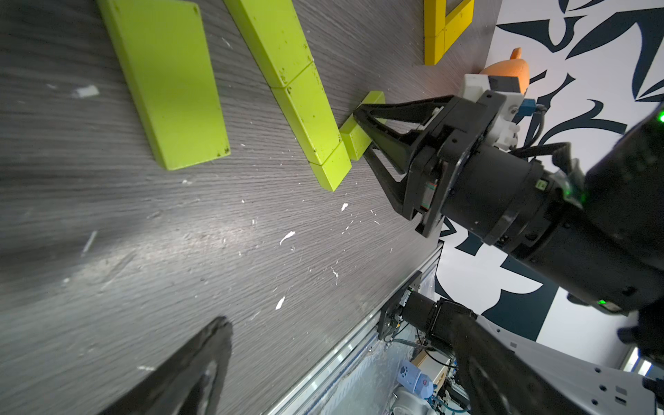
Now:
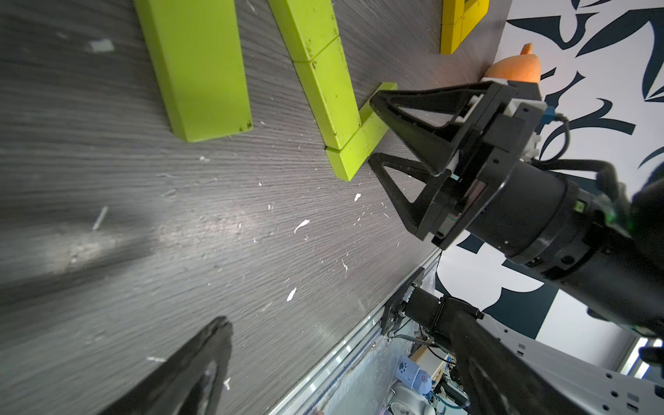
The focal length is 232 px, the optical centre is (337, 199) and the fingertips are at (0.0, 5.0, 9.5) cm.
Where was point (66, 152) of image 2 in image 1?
[57, 185]
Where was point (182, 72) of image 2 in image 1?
[158, 108]
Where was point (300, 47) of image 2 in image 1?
[274, 75]
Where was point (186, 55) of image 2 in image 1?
[163, 95]
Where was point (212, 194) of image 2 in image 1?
[195, 214]
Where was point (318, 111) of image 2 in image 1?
[297, 130]
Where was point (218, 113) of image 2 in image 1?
[195, 142]
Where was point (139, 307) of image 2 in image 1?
[129, 320]
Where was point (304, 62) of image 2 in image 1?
[279, 88]
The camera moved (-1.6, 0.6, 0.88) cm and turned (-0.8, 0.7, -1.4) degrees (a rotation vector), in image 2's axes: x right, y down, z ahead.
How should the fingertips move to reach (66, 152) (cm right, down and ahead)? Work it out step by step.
In image 1: (57, 185)
Lens distortion: small, but non-square pixels can throw off triangulation
Depth ≈ 7.6 cm
Right of the camera = (x - centre x) * depth / focal length = (66 - 337) * 7.6 / 232 = -8.9 cm
Down from the camera = (y - centre y) * depth / focal length = (152 - 199) * 7.6 / 232 = -1.5 cm
Offset = (right, down, depth) - fingertips = (-8.9, -1.5, 7.6) - (0.0, 5.0, 9.5) = (-8.9, -6.5, -1.9) cm
Would the fingertips close on that exact spot? no
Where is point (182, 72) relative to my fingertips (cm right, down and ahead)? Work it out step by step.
In image 1: (158, 108)
Lens distortion: small
Corrected for the turn = (158, 108) rotated by (0.8, -0.7, 1.4) degrees = (155, 99)
Shift in x = 155 - 182 = -27 px
Pixels from centre = 155 - 337 = -182 px
Depth = (focal length * move right - pixels from centre * move ahead) / shift = (232 * (-1.6) - (-182) * 0.88) / (-27) = (-371.2 - (-160.16)) / (-27) = -211.04 / (-27) = 7.8 cm
Right of the camera ≈ -5.2 cm
Down from the camera ≈ -4.0 cm
Offset = (right, down, depth) - fingertips = (-5.2, -4.0, 7.8) - (0.0, 5.0, 9.5) = (-5.2, -9.0, -1.7) cm
Would the fingertips close on that exact spot? no
